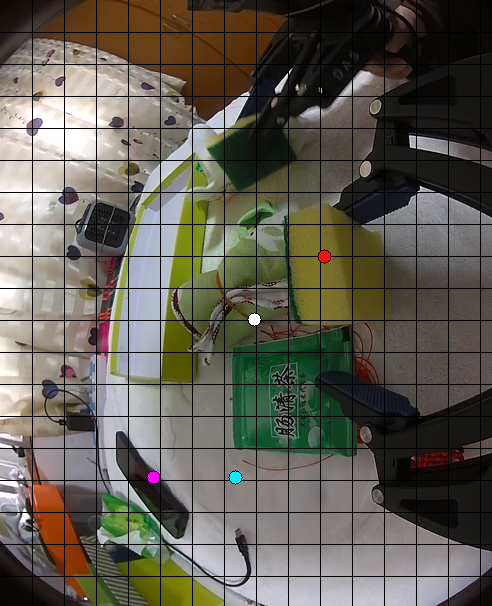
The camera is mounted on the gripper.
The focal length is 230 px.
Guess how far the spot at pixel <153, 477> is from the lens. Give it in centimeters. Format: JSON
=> {"value_cm": 19.5}
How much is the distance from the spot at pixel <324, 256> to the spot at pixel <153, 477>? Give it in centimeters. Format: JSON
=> {"value_cm": 28.8}
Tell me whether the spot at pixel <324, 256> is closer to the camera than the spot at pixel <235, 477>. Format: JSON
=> {"value": true}
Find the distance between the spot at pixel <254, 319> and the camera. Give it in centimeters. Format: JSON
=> {"value_cm": 14.3}
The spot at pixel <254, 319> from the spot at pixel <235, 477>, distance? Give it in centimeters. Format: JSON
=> {"value_cm": 12.5}
